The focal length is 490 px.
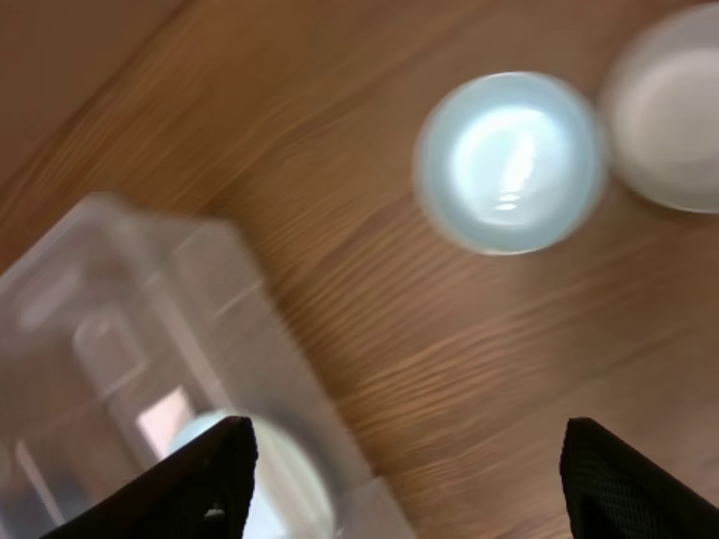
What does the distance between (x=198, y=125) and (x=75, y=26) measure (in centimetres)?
16.8

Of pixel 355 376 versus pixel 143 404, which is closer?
pixel 355 376

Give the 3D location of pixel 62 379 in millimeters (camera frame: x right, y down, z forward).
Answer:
(-328, 122, 565)

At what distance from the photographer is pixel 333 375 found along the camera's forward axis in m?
0.438

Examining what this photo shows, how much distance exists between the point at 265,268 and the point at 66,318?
0.697 feet

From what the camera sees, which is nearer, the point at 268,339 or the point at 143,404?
the point at 268,339

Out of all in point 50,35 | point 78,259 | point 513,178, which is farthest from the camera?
point 50,35

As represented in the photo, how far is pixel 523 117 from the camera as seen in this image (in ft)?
1.142

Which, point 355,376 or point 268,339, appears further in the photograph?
point 268,339

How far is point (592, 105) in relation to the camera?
0.330 m

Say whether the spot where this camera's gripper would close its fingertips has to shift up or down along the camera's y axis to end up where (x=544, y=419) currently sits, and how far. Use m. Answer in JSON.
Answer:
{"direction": "down", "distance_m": 0.084}

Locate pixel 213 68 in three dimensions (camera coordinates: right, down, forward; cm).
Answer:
(-12.9, -18.0, 44.3)

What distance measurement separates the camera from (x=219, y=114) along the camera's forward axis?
44.7 centimetres

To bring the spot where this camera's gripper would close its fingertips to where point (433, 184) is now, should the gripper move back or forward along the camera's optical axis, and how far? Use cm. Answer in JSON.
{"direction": "forward", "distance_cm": 27.4}

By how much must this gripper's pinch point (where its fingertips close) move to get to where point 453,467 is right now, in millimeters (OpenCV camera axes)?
(72, 134, 312)

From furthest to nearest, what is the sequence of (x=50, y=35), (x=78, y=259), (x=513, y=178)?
(x=50, y=35) > (x=78, y=259) > (x=513, y=178)

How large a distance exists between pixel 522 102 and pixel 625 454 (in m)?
0.324

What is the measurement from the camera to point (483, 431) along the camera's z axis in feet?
1.286

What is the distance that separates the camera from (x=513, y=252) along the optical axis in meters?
0.360

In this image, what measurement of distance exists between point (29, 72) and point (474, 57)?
18.07 inches

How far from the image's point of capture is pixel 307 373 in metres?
0.448

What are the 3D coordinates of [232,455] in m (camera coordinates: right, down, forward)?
(-0.022, 0.033, 0.089)

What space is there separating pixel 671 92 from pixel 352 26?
0.242 metres

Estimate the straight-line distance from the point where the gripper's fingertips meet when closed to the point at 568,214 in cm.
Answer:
29.9

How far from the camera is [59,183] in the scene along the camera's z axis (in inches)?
20.96

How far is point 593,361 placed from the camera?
0.352 metres

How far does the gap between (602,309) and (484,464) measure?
16.1 cm
